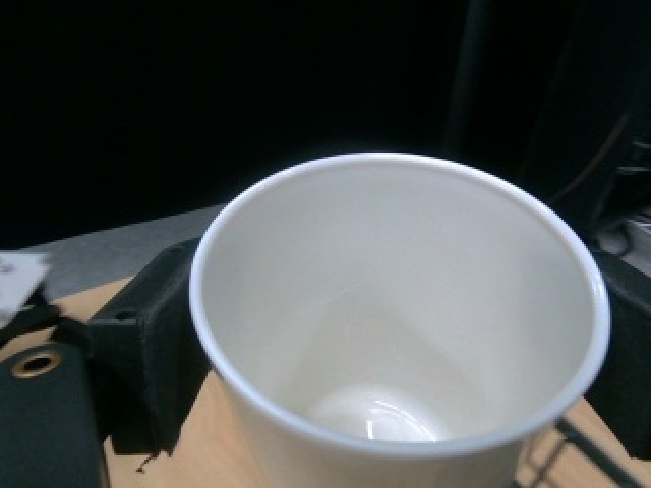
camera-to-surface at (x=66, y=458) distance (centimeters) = 4.8
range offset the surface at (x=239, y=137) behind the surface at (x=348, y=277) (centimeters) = 90.0
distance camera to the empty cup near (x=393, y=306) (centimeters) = 12.3
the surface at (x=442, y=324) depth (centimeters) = 11.6
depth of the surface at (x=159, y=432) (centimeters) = 7.0
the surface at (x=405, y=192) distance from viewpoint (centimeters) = 10.1
